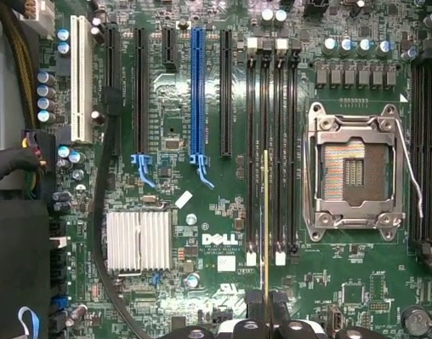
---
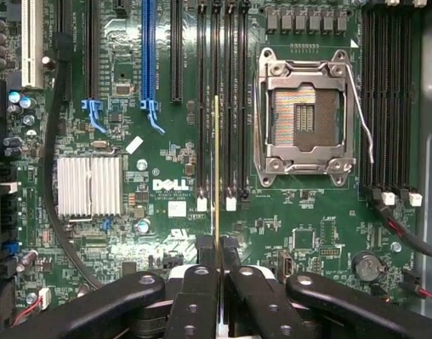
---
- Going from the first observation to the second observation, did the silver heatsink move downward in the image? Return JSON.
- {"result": "no"}
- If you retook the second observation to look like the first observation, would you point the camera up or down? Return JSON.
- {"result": "up"}
